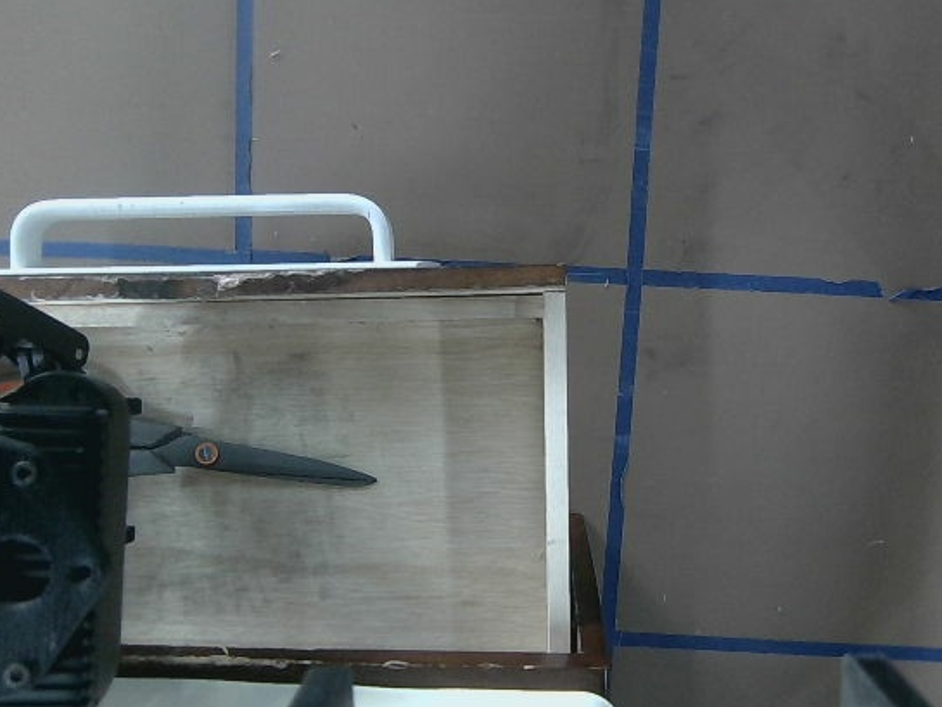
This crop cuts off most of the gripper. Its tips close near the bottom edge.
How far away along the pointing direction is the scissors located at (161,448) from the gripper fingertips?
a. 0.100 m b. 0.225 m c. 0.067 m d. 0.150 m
b.
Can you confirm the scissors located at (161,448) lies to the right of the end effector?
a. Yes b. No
b.
